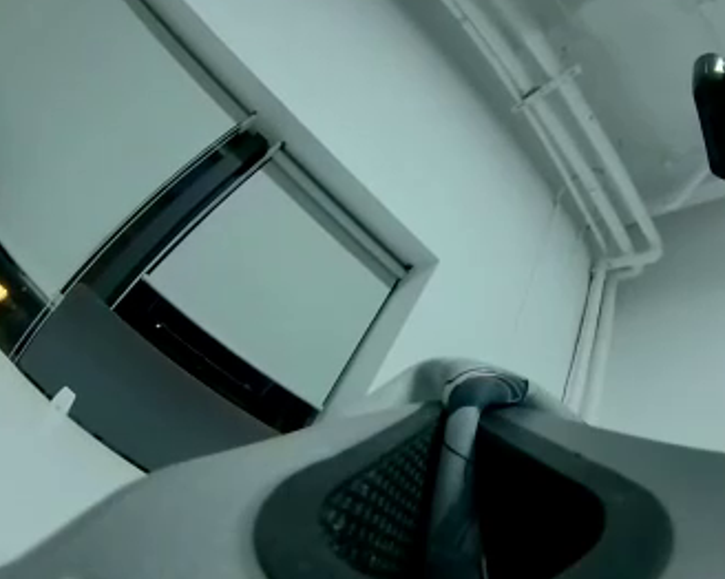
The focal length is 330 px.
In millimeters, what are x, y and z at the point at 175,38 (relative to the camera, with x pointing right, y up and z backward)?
(-711, 842, -962)

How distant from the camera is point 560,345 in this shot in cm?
157.0

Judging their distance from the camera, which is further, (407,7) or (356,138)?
(407,7)

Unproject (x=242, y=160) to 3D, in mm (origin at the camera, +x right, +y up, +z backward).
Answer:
(-437, 440, -1130)

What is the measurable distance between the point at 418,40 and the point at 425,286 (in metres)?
1.210

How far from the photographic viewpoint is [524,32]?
1.113m

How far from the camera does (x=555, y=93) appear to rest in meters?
1.342

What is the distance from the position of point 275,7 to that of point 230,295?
1.033 metres

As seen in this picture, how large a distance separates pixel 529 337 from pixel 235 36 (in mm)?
1695

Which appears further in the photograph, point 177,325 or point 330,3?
point 330,3

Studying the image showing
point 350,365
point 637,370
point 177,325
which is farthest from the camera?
point 637,370

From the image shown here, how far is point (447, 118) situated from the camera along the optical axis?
4.490 feet

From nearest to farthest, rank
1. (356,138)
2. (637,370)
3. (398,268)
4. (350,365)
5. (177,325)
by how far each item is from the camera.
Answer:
(177,325) → (356,138) → (350,365) → (398,268) → (637,370)

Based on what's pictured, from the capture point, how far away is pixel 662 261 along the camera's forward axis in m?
1.727

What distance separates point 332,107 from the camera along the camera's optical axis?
107.5 centimetres

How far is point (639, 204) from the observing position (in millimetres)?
1433

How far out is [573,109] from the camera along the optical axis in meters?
1.264

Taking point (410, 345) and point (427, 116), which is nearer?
point (410, 345)

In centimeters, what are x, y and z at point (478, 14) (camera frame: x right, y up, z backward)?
(47.6, 126.6, -116.2)

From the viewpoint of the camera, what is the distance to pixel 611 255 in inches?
70.64

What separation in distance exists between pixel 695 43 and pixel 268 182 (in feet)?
8.263

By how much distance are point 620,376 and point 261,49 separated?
2328 millimetres

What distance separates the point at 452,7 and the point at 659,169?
196.5cm
